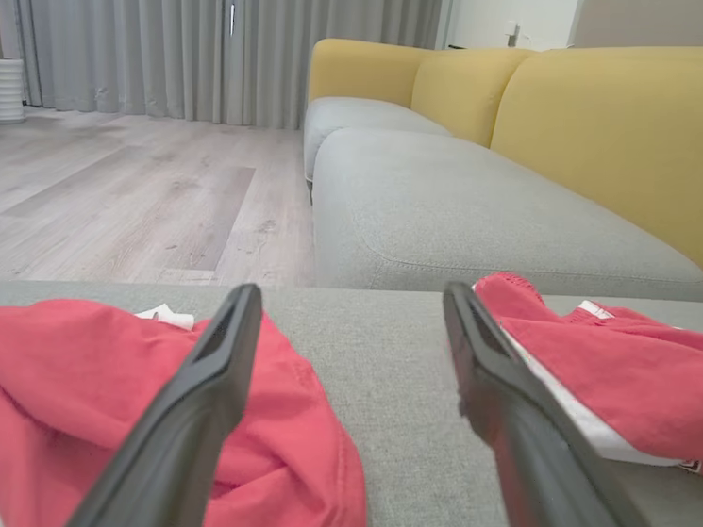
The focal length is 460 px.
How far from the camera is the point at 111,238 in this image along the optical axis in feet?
4.39

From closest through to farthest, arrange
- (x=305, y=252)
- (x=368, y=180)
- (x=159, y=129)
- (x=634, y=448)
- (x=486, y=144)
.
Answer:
(x=634, y=448)
(x=368, y=180)
(x=305, y=252)
(x=486, y=144)
(x=159, y=129)

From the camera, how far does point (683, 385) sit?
20.4 cm

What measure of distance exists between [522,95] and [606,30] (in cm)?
42.7

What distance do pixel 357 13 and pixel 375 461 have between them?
11.644 feet

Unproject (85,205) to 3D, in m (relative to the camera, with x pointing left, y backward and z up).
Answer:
(0.907, -1.559, 0.197)

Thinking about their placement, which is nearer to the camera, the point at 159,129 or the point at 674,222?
the point at 674,222

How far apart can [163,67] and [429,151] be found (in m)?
2.82

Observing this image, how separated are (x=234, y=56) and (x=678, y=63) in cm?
301.9

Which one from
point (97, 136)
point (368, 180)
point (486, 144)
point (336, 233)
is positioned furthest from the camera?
point (97, 136)

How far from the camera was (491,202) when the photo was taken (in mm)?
776

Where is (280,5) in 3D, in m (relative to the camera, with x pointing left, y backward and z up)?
(0.492, -3.181, 1.804)

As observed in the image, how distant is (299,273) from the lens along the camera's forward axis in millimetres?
1259

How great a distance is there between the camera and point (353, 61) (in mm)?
2590

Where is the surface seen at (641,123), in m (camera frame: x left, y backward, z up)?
(-0.582, -0.916, 0.281)

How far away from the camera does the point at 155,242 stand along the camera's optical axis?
135.0 centimetres

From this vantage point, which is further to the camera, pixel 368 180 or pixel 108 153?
pixel 108 153

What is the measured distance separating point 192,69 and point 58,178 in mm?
1823

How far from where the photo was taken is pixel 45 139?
2384mm

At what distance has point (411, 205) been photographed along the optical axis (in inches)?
29.09

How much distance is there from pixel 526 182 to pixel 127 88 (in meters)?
3.23

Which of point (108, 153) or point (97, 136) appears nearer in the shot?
point (108, 153)

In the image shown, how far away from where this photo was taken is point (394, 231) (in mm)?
658
